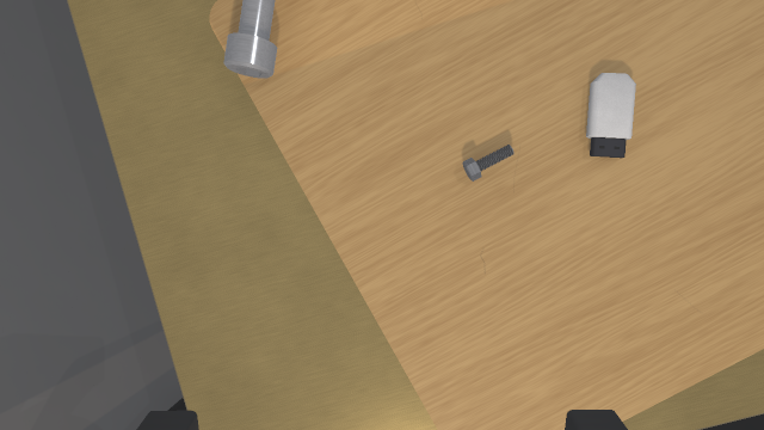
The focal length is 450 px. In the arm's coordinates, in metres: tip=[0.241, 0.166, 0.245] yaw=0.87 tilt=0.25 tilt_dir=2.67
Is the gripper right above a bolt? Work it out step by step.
Bolt: at (486, 161)
Going straight down, the gripper lands at: (399, 273)
Error right in the image ~ 0.056 m
Error up in the image ~ 0.073 m
Image right, in the arm's axes = (cos(yaw), sin(yaw)) = (cos(0.87), sin(0.87)) = (0.645, 0.764)
Image up, in the arm's axes = (-sin(yaw), cos(yaw)) = (-0.764, 0.645)
Move = error right * image right + error up * image up = 0.056 * (0.645, 0.764) + 0.073 * (-0.764, 0.645) = (-0.020, 0.090) m
Target = tip + move = (0.241, 0.166) + (-0.020, 0.090) = (0.221, 0.256) m
Length of the move = sqrt((-0.020)**2 + 0.090**2) = 0.092 m
Lined up (within 0.02 m)? 0.092 >= 0.02, so no
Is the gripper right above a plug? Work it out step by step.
Plug: at (610, 114)
Going straight down, the gripper lands at: (399, 273)
Error right in the image ~ 0.133 m
Error up in the image ~ 0.103 m
Image right, in the arm's axes = (cos(yaw), sin(yaw)) = (cos(0.87), sin(0.87)) = (0.645, 0.764)
Image up, in the arm's axes = (-sin(yaw), cos(yaw)) = (-0.764, 0.645)
Move = error right * image right + error up * image up = 0.133 * (0.645, 0.764) + 0.103 * (-0.764, 0.645) = (0.007, 0.168) m
Target = tip + move = (0.241, 0.166) + (0.007, 0.168) = (0.248, 0.334) m
Length of the move = sqrt(0.007**2 + 0.168**2) = 0.168 m
Lined up (within 0.02 m)? 0.168 >= 0.02, so no
